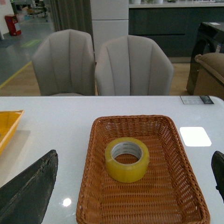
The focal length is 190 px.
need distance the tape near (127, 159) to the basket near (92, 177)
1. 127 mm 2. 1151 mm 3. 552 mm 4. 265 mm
1. 127 mm
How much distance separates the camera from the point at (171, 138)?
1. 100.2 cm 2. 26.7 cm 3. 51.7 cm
3. 51.7 cm
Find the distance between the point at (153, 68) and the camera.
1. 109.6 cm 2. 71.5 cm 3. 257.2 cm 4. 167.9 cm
1. 109.6 cm
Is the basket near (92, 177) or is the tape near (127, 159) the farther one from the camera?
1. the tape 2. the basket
1. the tape
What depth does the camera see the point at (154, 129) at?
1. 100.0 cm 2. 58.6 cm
2. 58.6 cm
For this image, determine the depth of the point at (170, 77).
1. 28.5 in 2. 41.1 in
2. 41.1 in
